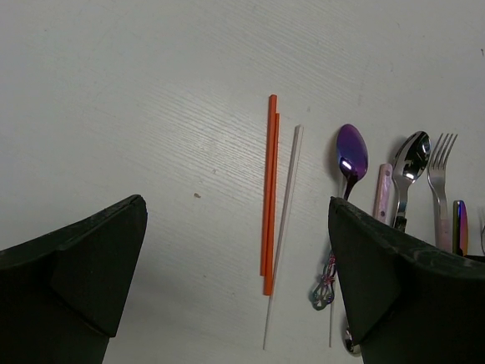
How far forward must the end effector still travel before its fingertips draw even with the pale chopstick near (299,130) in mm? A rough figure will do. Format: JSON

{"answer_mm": 172}

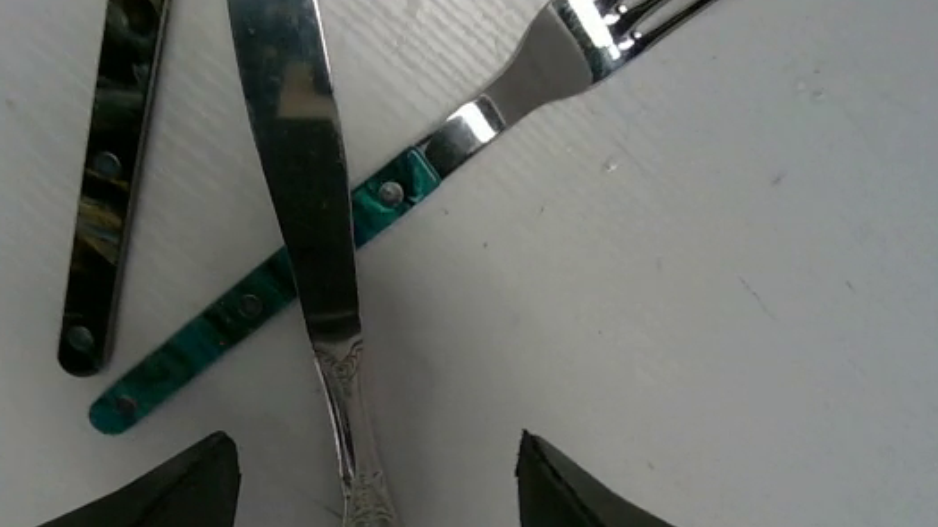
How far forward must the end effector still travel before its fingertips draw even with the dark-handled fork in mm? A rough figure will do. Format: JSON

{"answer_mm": 94}

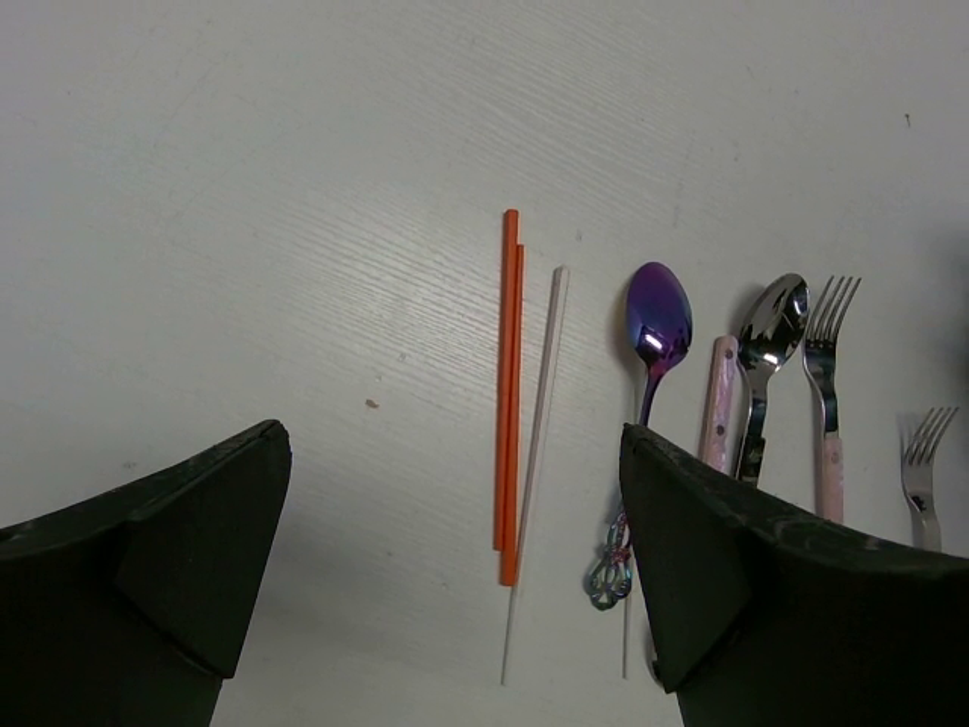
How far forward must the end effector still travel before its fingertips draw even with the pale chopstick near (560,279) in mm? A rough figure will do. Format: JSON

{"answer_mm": 172}

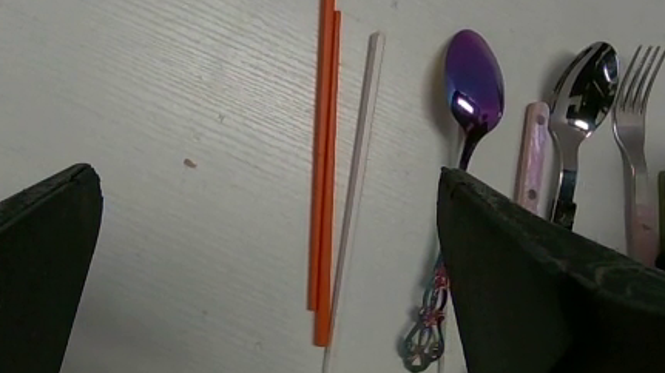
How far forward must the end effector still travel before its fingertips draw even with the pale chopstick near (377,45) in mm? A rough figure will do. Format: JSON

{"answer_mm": 173}

